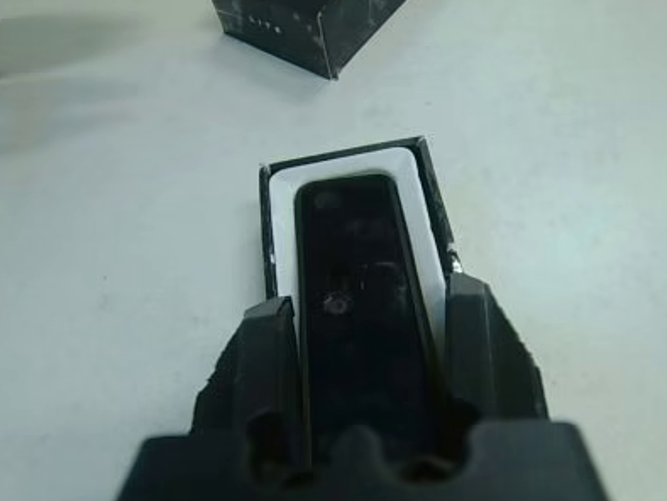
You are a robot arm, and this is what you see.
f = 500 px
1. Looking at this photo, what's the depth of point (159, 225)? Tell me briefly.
Looks like 17.2cm.
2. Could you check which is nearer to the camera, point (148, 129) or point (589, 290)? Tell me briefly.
Point (589, 290) is the nearer one.
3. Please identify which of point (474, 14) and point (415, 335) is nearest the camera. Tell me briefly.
Point (415, 335) is in front.
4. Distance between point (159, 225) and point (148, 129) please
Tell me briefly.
Just about 4.4cm.
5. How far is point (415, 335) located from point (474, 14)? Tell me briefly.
Approximately 14.6cm.
